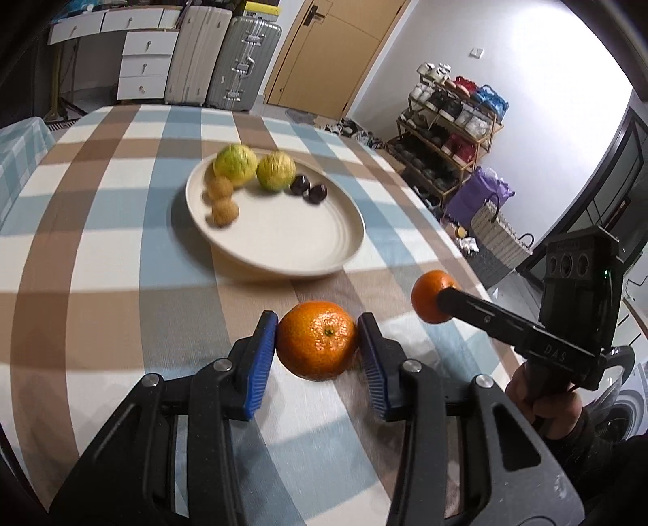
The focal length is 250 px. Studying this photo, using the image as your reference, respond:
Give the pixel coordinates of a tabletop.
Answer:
(101,242)

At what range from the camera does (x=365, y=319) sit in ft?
0.363

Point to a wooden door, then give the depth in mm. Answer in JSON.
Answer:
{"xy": [335, 52], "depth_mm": 2286}

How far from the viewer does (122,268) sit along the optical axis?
0.177 meters

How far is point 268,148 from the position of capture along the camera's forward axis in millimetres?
432

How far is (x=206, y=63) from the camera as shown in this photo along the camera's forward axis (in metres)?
1.307

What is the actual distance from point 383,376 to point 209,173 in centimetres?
30.1

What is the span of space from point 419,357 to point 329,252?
0.539 feet

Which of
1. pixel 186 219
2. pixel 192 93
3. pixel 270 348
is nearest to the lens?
pixel 270 348

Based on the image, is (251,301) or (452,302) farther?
(251,301)

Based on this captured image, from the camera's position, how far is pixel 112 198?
0.705 ft

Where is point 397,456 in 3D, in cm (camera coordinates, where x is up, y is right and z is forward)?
(-18.0, 7.1, 15.8)

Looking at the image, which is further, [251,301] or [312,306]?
[251,301]

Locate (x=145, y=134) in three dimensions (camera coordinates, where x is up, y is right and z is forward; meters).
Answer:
(0.205, -0.297, 0.318)

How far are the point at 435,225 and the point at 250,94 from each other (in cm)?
190.2

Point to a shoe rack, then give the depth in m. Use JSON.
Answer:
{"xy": [449, 126], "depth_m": 1.614}

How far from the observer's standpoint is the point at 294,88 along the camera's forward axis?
254.7 centimetres

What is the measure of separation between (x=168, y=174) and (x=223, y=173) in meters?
0.088

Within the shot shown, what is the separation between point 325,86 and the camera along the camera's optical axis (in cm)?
264.7

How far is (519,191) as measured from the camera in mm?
1385
